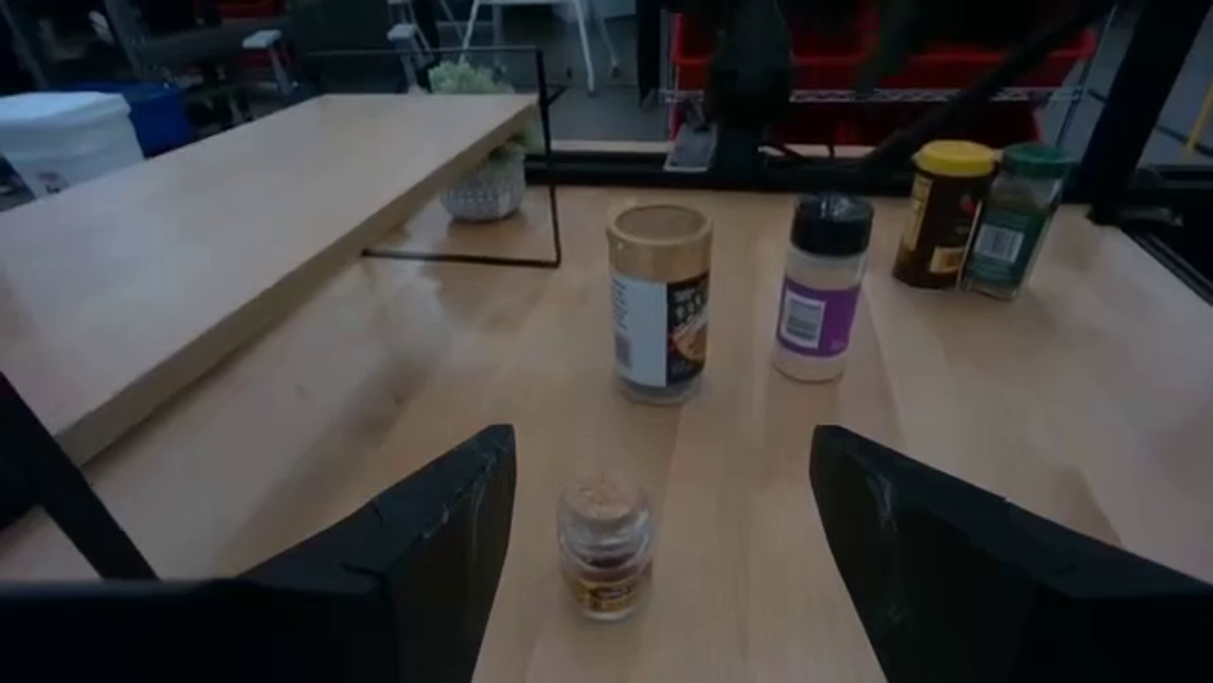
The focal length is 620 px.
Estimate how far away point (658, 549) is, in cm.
29.3
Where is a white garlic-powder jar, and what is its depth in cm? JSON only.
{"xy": [823, 287], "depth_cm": 35.6}
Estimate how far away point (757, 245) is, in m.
0.564
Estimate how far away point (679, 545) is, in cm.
29.5
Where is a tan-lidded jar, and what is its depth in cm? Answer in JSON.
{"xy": [660, 302], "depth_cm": 33.7}
